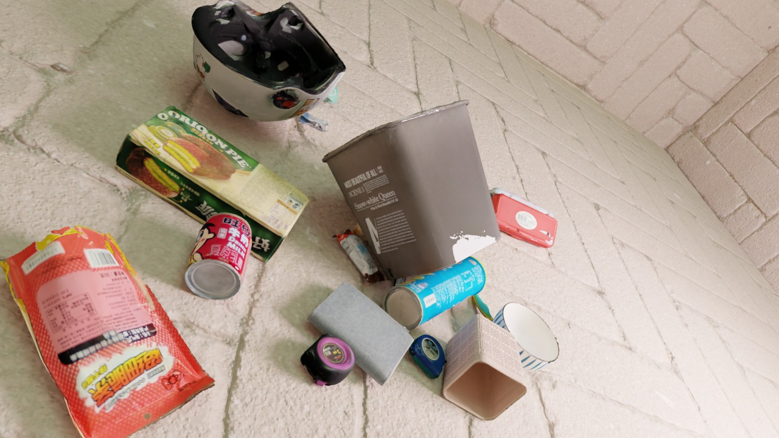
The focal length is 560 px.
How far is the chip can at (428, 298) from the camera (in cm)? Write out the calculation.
Edges: (389, 314), (482, 264)
True size across the line of sight ≈ 16.7 cm
Size in pixels = sqrt((482 - 389)^2 + (314 - 264)^2) = 106 px
Distance from the camera = focal length * true size / size in pixels = 560 * 16.7 / 106 = 88.2 cm
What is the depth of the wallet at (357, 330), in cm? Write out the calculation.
Edges: (322, 301), (398, 365)
True size across the line of sight ≈ 13.3 cm
Size in pixels = sqrt((398 - 322)^2 + (365 - 301)^2) = 99 px
Distance from the camera = focal length * true size / size in pixels = 560 * 13.3 / 99 = 75.2 cm
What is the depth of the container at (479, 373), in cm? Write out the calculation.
Edges: (481, 315), (481, 419)
True size across the line of sight ≈ 15.1 cm
Size in pixels = 419 - 315 = 104 px
Distance from the camera = focal length * true size / size in pixels = 560 * 15.1 / 104 = 81.3 cm
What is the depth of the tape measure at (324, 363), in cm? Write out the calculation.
Edges: (312, 379), (348, 345)
True size across the line of sight ≈ 6.1 cm
Size in pixels = sqrt((348 - 312)^2 + (379 - 345)^2) = 50 px
Distance from the camera = focal length * true size / size in pixels = 560 * 6.1 / 50 = 68.3 cm
